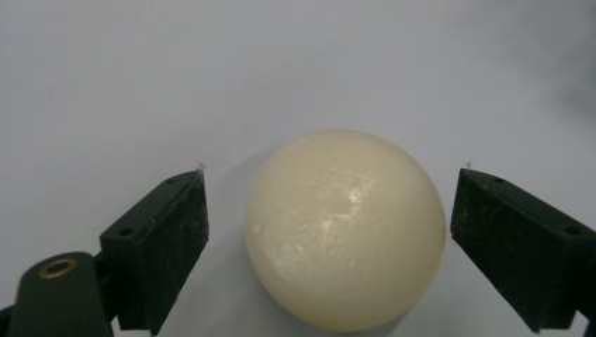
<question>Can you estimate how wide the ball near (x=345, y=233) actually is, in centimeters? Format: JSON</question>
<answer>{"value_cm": 6.3}</answer>
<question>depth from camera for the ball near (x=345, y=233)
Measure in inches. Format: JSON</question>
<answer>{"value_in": 3.5}</answer>
